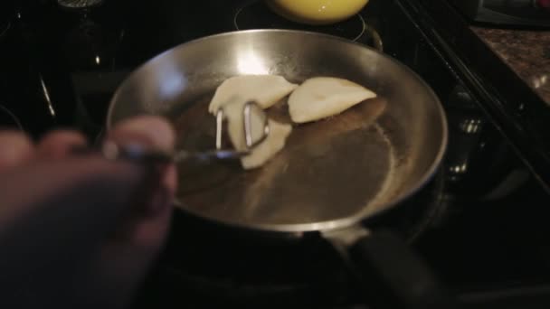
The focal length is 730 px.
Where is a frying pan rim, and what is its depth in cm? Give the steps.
Location: (320, 224)
Endpoints: (117, 91), (434, 173)
Size in pixels = √((434 - 117)² + (173 - 91)²) = 327 px
Physical size ≈ 28.0 cm
Distance = focal length · physical size / size in pixels = 730 · 28.0 / 327 = 62.5 cm
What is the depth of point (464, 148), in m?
0.814
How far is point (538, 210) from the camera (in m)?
0.732
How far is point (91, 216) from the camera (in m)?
0.481
